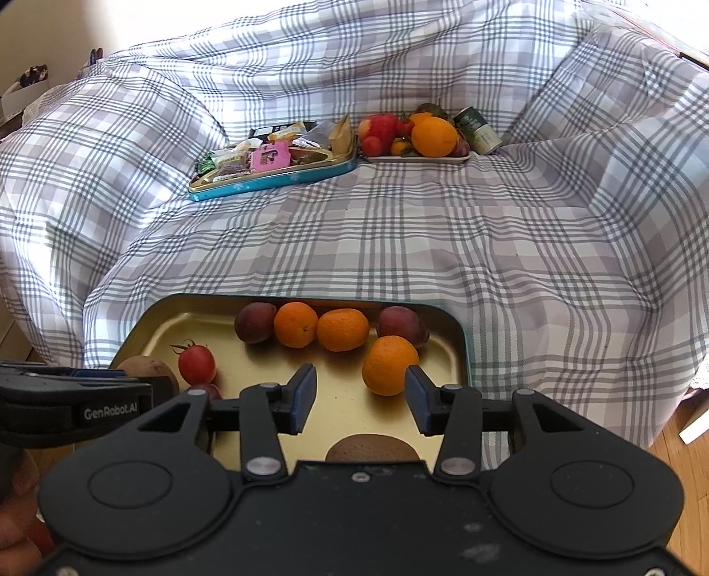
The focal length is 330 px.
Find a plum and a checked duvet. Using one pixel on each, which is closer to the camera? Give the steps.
Plum: at (401, 326), depth ≈ 25.4 cm
Checked duvet: at (399, 239), depth ≈ 35.4 cm
Comparison: 25.4 < 35.4
Closer to the camera: plum
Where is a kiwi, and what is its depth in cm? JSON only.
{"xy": [372, 448], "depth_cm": 17.2}
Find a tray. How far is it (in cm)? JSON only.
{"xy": [248, 368], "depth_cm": 27.4}
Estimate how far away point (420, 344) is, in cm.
25.7
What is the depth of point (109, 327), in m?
0.316
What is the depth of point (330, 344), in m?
0.266
